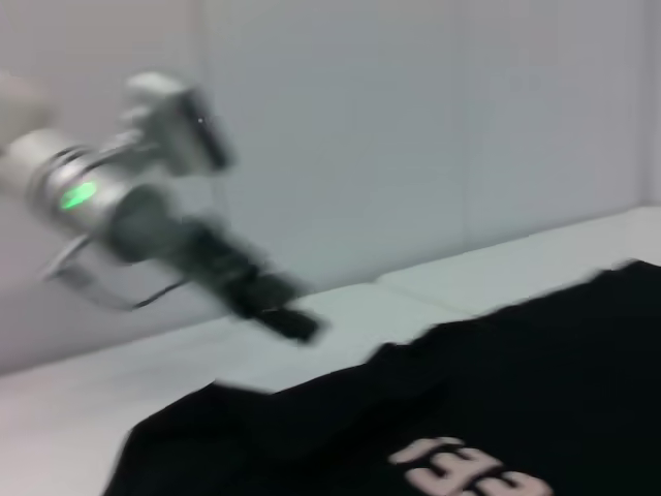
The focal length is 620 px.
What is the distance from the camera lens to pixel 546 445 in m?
0.428

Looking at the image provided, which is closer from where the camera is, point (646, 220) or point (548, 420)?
point (548, 420)

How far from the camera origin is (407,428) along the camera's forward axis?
47.3cm

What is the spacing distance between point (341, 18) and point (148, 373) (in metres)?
0.508

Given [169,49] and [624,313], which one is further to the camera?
[169,49]

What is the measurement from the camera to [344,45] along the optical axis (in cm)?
83.6

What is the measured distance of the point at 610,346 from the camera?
56.7cm

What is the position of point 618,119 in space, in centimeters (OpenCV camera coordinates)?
(47.5, -22.1, 106.8)

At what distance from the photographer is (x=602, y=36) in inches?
40.04

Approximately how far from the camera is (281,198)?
0.838 m

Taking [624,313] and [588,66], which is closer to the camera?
[624,313]

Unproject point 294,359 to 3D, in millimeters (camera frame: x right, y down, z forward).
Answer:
(-43, 112, 644)

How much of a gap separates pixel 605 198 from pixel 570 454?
2.558 ft

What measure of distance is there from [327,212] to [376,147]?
0.117 meters

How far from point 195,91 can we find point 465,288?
1.361 feet

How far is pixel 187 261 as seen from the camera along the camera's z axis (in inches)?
20.54

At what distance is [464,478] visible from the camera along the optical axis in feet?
1.324

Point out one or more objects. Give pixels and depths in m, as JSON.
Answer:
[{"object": "shirt", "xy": [516, 393], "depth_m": 0.505}]
